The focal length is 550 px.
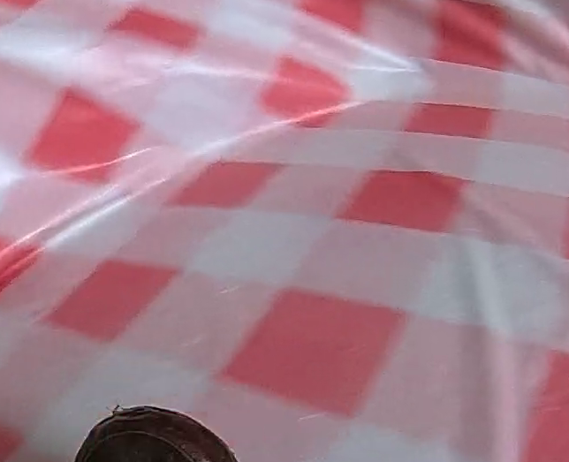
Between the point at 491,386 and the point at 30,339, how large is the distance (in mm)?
211

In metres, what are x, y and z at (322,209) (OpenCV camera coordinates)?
(0.020, -0.011, 0.286)

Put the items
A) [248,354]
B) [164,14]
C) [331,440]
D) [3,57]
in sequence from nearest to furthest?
[331,440]
[248,354]
[3,57]
[164,14]

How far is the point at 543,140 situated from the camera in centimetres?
31.5

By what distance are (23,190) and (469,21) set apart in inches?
13.81

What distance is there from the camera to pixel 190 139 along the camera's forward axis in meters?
0.366

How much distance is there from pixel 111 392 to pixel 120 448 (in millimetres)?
108

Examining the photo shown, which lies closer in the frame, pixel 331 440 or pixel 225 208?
pixel 331 440

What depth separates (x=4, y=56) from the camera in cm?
29.7

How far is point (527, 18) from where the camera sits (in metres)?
0.372

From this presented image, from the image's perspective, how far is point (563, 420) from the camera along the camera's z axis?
153mm

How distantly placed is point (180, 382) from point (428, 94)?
30.2cm

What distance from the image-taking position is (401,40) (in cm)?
42.7

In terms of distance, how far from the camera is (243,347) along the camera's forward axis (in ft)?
0.685

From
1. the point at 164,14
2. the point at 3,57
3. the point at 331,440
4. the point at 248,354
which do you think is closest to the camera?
the point at 331,440

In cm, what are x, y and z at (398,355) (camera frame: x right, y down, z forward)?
(4.2, 4.2, 19.0)

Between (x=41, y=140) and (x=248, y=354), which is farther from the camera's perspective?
(x=41, y=140)

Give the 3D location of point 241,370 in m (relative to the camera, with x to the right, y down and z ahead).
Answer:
(-0.016, 0.052, 0.198)

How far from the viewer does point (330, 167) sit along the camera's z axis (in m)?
0.327

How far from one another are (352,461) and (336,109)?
0.971ft

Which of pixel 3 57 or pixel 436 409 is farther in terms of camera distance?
pixel 3 57

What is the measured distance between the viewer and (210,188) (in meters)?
0.336

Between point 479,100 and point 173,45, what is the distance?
0.708 ft
